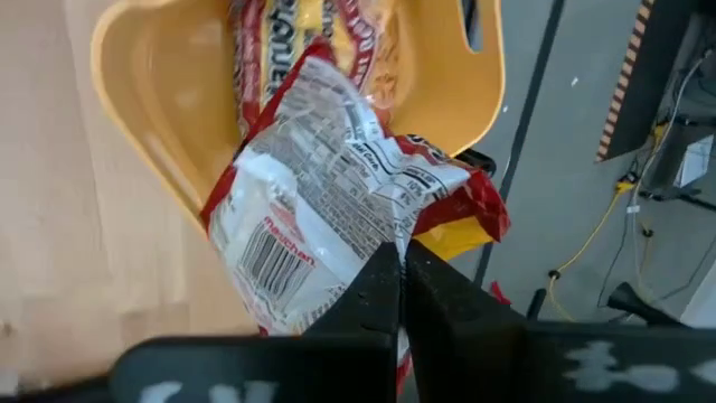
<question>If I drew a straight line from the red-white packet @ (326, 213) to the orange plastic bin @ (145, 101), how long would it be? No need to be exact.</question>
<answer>Straight line: 151 mm.</answer>
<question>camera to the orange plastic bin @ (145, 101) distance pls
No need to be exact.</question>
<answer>Maybe 202 mm.</answer>
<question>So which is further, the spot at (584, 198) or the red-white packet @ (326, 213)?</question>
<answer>Looks like the spot at (584, 198).</answer>
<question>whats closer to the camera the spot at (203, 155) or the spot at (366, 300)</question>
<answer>Closer: the spot at (366, 300)</answer>
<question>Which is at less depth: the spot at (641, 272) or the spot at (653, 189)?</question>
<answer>The spot at (653, 189) is in front.</answer>
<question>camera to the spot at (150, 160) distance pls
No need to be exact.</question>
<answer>166 mm or so.</answer>
